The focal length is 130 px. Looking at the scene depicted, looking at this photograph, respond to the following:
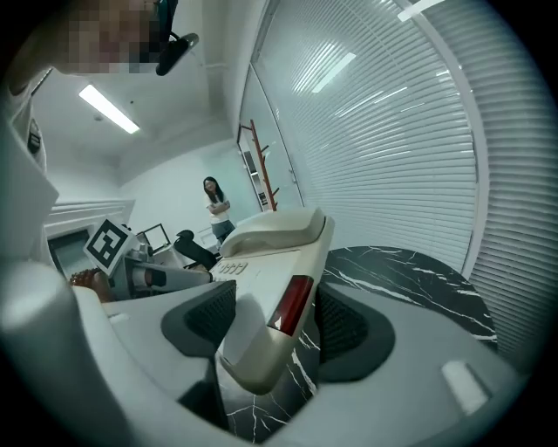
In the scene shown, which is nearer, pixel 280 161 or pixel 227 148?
pixel 280 161

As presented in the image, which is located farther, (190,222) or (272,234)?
(190,222)

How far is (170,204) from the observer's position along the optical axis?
2636 mm

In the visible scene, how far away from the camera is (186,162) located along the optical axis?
2.619 metres

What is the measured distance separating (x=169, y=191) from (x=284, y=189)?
114.51 inches

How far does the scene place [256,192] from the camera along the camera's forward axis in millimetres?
3275

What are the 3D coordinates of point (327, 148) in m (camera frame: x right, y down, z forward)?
(0.298, -0.424, 0.700)

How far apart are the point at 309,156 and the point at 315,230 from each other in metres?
0.912

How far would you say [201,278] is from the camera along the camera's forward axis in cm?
15.1

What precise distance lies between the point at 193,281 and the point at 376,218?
0.768 metres

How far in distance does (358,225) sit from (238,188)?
292.6 cm

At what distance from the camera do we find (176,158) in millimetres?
2520

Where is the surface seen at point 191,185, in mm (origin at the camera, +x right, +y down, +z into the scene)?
(-2037, -817, 2747)

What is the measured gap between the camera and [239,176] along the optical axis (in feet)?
10.131

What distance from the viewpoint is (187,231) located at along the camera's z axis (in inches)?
61.22

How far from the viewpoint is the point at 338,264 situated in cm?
56.5

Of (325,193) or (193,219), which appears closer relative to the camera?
(325,193)
